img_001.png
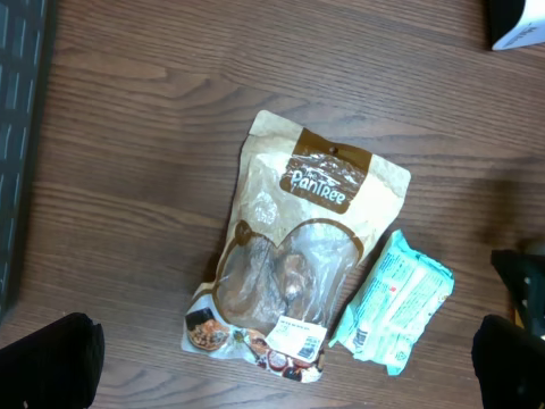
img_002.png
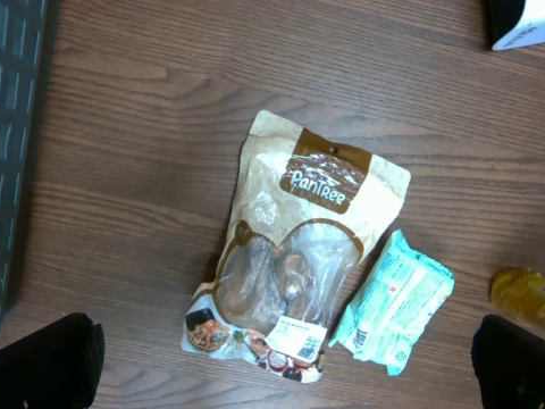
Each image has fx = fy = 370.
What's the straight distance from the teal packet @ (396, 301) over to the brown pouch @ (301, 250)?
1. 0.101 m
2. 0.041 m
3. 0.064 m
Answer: 1.
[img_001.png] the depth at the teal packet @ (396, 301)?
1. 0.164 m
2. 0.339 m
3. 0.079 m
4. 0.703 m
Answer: 2.
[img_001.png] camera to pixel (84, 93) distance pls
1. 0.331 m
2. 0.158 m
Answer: 1.
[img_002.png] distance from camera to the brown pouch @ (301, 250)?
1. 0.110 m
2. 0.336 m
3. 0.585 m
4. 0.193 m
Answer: 2.
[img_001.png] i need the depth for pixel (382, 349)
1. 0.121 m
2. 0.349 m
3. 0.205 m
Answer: 2.
